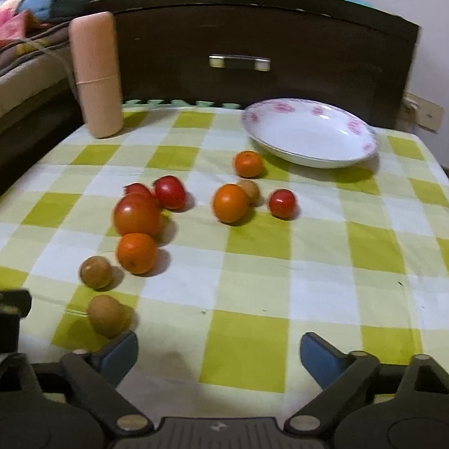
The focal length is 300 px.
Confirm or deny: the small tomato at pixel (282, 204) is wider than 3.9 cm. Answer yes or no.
no
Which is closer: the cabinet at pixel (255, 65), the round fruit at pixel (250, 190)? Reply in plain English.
Between the cabinet at pixel (255, 65) and the round fruit at pixel (250, 190), the one more in the foreground is the round fruit.
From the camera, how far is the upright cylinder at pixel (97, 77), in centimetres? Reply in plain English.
The upright cylinder at pixel (97, 77) appears at a camera distance of 30.8 cm.
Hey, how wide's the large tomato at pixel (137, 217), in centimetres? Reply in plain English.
The real width of the large tomato at pixel (137, 217) is roughly 4.2 cm.
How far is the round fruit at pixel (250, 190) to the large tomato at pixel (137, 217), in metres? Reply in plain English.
Going straight from the round fruit at pixel (250, 190) to the large tomato at pixel (137, 217) covers 0.111 m.
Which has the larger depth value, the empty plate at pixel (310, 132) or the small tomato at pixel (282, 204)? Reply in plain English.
For the empty plate at pixel (310, 132) versus the small tomato at pixel (282, 204), the deeper object is the empty plate.
